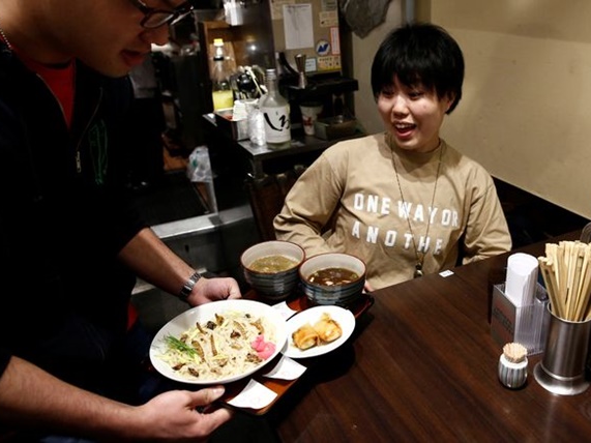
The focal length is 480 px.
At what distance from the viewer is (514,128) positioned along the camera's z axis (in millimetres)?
2266

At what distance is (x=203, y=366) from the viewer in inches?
44.3

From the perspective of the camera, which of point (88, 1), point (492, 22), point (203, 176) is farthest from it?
point (203, 176)

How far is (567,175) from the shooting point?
205 cm

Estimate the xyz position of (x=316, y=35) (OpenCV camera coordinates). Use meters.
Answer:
(0.13, -1.14, 2.96)

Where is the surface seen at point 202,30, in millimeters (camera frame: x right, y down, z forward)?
(-624, -1280, 3229)

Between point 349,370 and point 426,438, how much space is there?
0.24 meters

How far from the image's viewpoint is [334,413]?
102 cm

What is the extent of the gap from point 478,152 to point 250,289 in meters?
1.65

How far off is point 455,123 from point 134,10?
2.08 meters

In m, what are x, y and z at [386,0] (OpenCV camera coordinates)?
(0.53, -1.29, 2.80)

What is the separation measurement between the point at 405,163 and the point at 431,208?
0.65ft

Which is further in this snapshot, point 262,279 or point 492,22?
point 492,22

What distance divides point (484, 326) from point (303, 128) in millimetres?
1867

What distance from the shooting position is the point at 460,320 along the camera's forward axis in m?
1.28

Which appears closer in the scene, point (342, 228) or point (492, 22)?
point (342, 228)

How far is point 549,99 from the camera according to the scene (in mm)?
2051

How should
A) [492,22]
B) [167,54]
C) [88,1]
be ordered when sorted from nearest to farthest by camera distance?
[88,1] < [492,22] < [167,54]

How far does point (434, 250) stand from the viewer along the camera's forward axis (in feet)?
5.73

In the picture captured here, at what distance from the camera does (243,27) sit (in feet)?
10.5

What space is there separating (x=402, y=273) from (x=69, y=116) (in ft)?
3.99

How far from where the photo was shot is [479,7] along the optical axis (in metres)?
2.28

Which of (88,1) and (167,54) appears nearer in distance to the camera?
(88,1)
